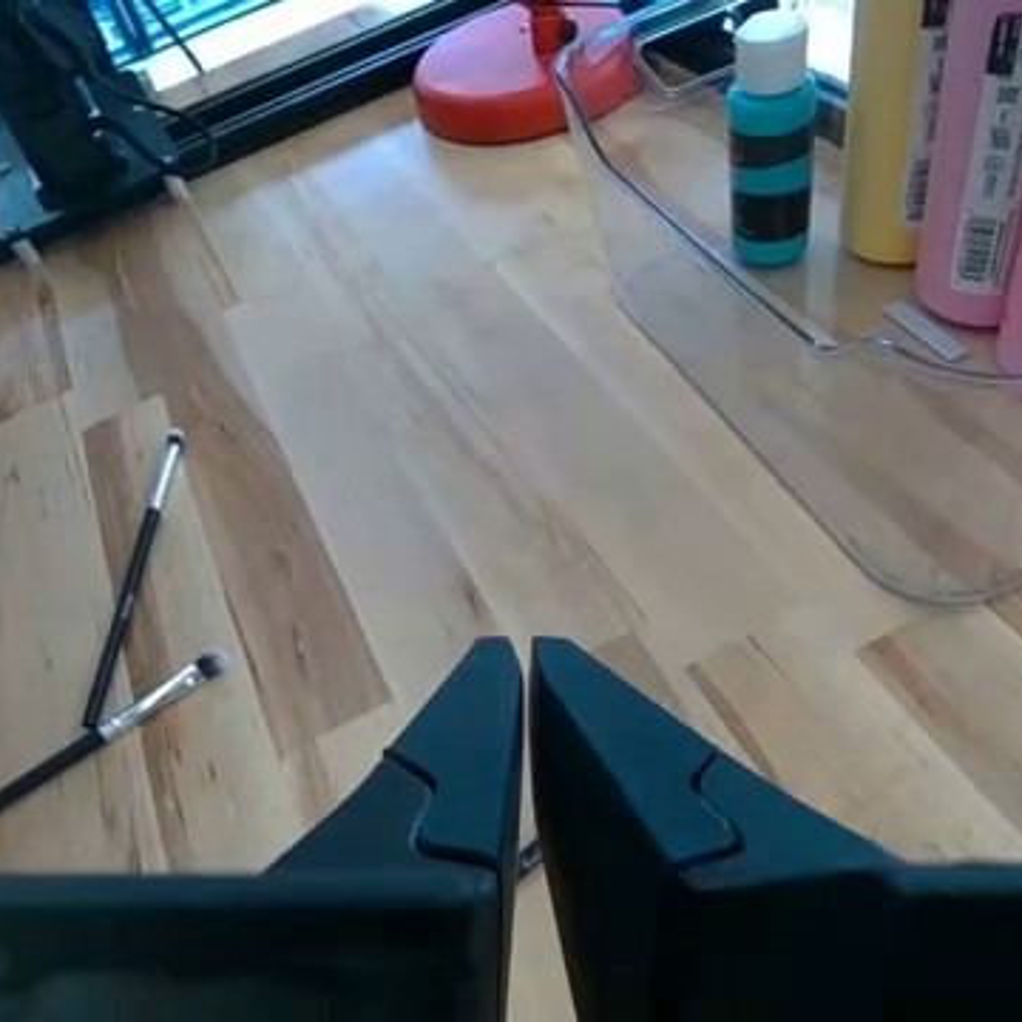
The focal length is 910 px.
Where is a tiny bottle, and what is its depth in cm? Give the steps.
Location: (773, 97)
Edges: (731, 139), (813, 139)
Apparent span = 813 - 731 = 82 px
Actual span: about 3.3 cm
Depth = focal length * actual span / apparent span = 910 * 3.3 / 82 = 36.6 cm
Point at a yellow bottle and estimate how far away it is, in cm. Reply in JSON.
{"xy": [872, 117], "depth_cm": 35.5}
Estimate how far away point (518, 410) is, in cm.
39.1
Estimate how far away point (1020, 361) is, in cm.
32.6
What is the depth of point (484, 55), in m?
0.568
